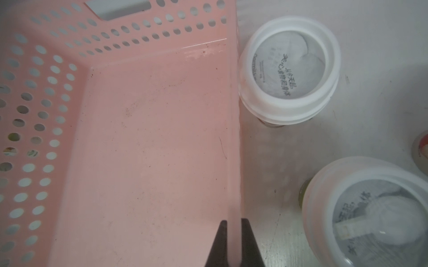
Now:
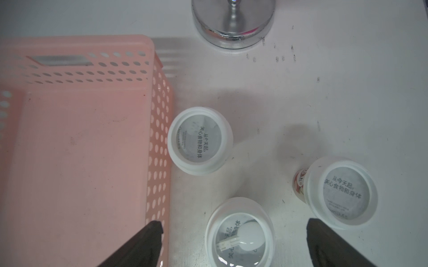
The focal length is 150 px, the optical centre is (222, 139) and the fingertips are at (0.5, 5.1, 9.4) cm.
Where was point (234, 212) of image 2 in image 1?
[362, 178]
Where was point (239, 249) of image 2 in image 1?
[373, 240]
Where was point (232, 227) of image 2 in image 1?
[355, 203]
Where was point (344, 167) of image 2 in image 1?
out of view
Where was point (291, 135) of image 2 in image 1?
[404, 80]
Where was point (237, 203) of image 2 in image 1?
[360, 166]
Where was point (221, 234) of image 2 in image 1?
[336, 214]
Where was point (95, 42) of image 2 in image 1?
out of view
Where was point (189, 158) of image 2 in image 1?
[273, 94]
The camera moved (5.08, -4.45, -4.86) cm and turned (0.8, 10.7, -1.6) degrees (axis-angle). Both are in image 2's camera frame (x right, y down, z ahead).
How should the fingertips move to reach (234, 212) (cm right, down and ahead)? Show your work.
In image 1: (362, 178)
Lens distortion: small
Without the rotation = (362, 178) rotated by (-0.8, -10.7, 1.6) degrees = (316, 178)
Shift in x = 316 - 234 = 82 px
Pixels from centre = 316 - 222 = 94 px
Depth = (focal length * move right - pixels from centre * move ahead) / shift = (150 * 5.08 - 94 * (-4.86)) / 82 = (762 - (-456.84)) / 82 = 1218.84 / 82 = 14.9 cm
Right of the camera: about 1.2 cm
Down from the camera: about 6.9 cm
Offset = (right, down, depth) - fingertips = (1.2, 6.9, 14.9) - (0.5, 5.1, 9.4) = (0.7, 1.8, 5.5) cm
If I closed now, would that point be between the fingertips? no
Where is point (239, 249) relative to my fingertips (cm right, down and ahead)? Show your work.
In image 1: (373, 240)
Lens distortion: small
Without the rotation = (373, 240) rotated by (-0.8, -10.7, 1.6) degrees = (324, 231)
Shift in x = 324 - 239 = 85 px
Pixels from centre = 324 - 222 = 102 px
Depth = (focal length * move right - pixels from centre * move ahead) / shift = (150 * 5.08 - 102 * (-4.86)) / 85 = (762 - (-495.72)) / 85 = 1257.72 / 85 = 14.8 cm
Right of the camera: about 1.7 cm
Down from the camera: about 10.2 cm
Offset = (right, down, depth) - fingertips = (1.7, 10.2, 14.8) - (0.5, 5.1, 9.4) = (1.2, 5.1, 5.4) cm
If I closed now, would that point be between the fingertips? no
